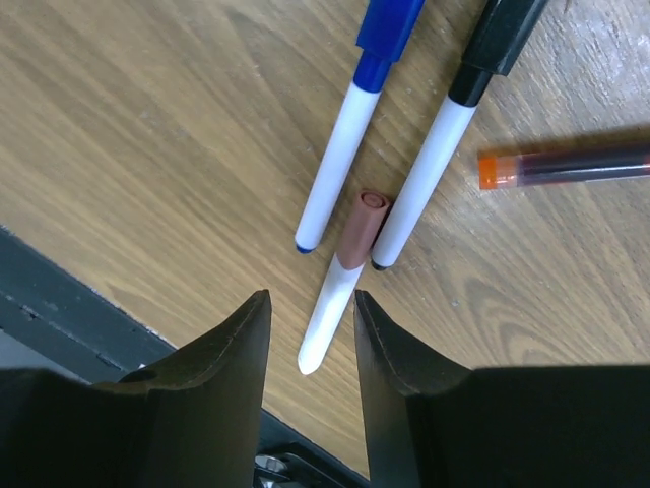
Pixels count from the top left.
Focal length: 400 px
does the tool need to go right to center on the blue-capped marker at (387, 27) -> yes
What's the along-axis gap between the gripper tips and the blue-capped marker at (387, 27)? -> 1.9 cm
